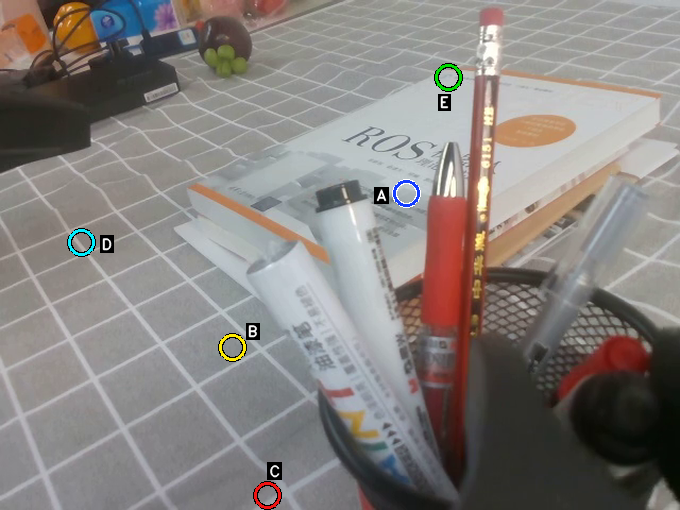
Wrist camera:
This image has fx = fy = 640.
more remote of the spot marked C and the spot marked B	The spot marked B
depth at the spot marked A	368 millimeters
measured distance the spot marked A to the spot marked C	185 millimeters
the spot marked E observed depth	523 millimeters
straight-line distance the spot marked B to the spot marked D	195 millimeters
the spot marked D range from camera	477 millimeters
